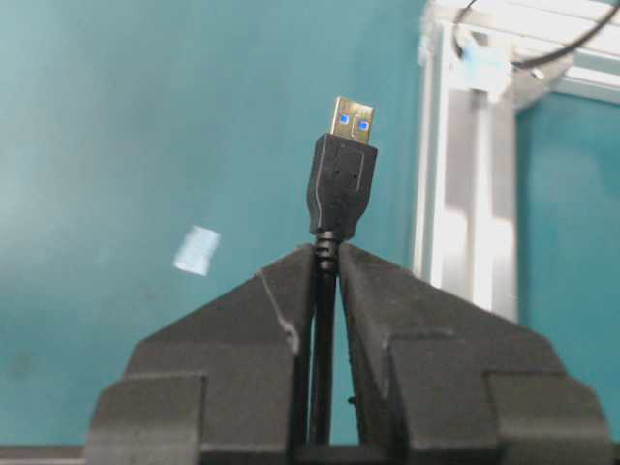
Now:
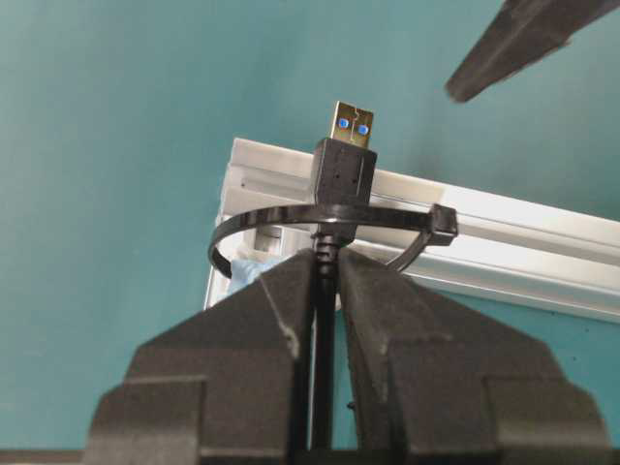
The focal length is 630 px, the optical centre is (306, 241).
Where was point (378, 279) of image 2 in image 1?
on the gripper
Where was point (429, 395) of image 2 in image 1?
on the gripper
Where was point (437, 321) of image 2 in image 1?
on the gripper
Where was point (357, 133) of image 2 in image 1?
moved
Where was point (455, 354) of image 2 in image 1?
on the gripper
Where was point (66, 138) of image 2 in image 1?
out of view
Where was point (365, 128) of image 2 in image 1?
moved
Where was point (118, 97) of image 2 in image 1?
out of view
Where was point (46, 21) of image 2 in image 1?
out of view
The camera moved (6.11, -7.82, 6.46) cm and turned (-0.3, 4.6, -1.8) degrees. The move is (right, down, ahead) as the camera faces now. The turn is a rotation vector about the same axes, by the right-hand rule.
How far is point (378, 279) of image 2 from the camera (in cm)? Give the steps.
In image 1: it moves with the camera, so can't triangulate
Depth by eye ≈ 12.3 cm
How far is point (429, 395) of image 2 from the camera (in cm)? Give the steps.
In image 1: it moves with the camera, so can't triangulate
Depth by eye ≈ 8.0 cm
